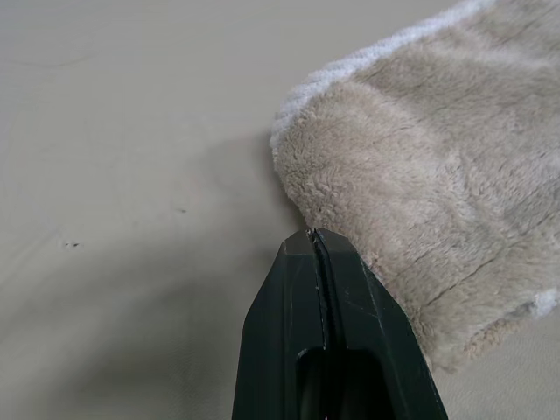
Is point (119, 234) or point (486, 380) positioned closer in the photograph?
point (486, 380)

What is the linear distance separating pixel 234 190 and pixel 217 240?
2.7 cm

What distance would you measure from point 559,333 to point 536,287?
0.062 feet

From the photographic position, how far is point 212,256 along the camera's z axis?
13.0 cm

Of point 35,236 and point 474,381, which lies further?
point 35,236

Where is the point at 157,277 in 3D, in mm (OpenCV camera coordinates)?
(-44, 24, 124)

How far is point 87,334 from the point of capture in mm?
110

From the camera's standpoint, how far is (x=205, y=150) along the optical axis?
17.3 cm

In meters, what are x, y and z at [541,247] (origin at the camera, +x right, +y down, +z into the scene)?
(0.074, 0.010, 0.096)

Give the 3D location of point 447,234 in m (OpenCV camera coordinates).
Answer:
(0.048, 0.007, 0.099)

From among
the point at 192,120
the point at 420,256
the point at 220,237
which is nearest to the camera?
the point at 420,256

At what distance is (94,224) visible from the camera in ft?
0.462

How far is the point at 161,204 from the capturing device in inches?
5.87

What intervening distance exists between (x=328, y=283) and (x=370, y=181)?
47 mm

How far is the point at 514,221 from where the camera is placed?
101 millimetres

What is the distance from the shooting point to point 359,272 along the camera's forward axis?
0.072 metres

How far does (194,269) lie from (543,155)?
12.4 centimetres

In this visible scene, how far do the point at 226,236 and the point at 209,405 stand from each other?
0.059 meters

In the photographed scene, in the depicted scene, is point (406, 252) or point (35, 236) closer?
point (406, 252)

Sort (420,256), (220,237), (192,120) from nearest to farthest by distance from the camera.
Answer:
(420,256) < (220,237) < (192,120)

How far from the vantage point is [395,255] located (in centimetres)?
9.4

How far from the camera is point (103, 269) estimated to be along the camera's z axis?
12.7cm

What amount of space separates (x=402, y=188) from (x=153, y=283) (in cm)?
9.0
